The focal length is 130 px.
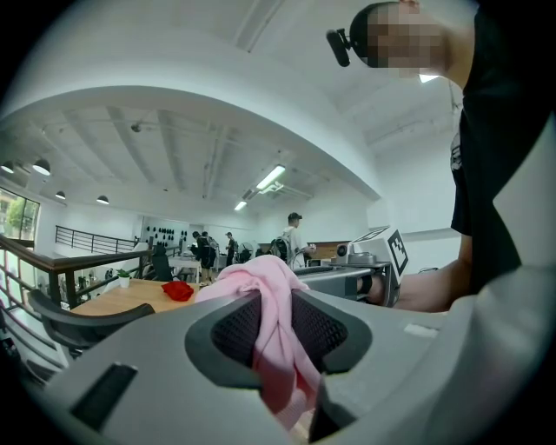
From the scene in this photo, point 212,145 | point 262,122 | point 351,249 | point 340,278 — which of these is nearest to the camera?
point 340,278

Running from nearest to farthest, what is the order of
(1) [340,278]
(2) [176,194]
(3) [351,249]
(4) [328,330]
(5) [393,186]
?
(4) [328,330], (1) [340,278], (3) [351,249], (5) [393,186], (2) [176,194]

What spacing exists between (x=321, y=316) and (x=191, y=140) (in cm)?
390.7

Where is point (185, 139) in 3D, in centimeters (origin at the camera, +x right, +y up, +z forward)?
(-227.5, 209.8, 250.4)

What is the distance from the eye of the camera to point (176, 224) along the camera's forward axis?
4.550m

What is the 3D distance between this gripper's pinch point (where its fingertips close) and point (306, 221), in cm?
379.7

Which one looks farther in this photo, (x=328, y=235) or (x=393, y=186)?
(x=328, y=235)

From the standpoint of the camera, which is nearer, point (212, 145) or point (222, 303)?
point (222, 303)

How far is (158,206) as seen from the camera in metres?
4.043

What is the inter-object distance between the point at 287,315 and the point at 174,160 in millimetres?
4823

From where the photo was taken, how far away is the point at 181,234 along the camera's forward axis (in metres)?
4.591

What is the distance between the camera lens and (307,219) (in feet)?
12.431

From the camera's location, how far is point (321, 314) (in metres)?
0.074

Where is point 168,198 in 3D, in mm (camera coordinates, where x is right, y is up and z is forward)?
(-4304, 1037, 4276)

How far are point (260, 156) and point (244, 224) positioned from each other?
2.993 meters

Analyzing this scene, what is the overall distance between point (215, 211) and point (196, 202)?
83.3 centimetres

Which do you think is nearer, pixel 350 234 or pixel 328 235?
pixel 350 234

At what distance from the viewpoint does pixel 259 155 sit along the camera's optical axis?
9.991ft

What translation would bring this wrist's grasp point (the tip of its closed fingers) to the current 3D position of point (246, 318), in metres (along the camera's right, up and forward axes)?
(-0.032, -0.016, -0.025)

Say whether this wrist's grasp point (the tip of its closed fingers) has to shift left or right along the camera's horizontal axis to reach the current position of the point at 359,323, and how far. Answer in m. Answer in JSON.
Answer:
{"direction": "right", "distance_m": 0.034}

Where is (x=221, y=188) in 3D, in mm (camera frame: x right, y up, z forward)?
(-2191, 1409, 4723)

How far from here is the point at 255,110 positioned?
30.24 inches

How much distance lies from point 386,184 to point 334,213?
132.2 centimetres

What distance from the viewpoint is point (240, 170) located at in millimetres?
3711

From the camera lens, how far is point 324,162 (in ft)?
4.164

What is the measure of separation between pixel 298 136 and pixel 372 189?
1.429 metres

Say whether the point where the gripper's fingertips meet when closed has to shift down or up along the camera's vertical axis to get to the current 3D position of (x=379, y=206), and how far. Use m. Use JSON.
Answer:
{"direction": "up", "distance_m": 0.376}
